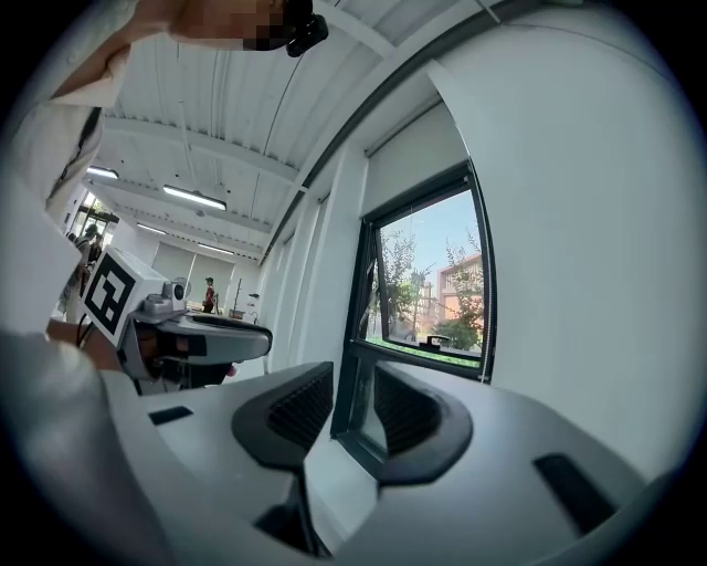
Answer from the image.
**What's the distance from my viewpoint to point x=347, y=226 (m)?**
1.04 meters

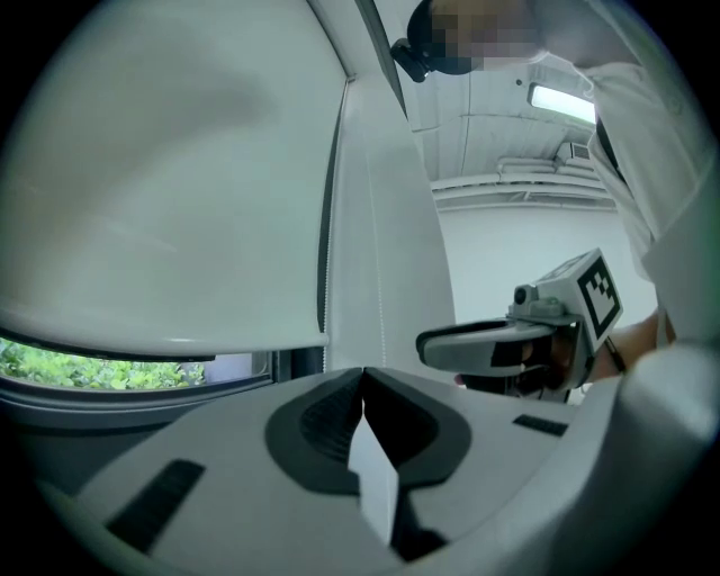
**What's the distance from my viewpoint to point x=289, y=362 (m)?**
0.26 meters

